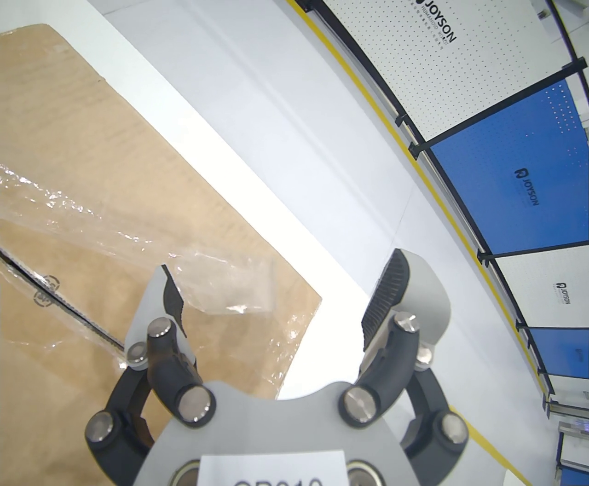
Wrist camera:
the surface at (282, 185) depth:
4 feet
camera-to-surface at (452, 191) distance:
7 feet
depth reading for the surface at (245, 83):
4 feet
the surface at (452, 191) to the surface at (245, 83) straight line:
7 feet
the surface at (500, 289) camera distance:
8 feet
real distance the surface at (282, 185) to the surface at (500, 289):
10 feet
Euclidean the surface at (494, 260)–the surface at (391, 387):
10 feet
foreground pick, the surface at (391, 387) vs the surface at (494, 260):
The surface at (391, 387)
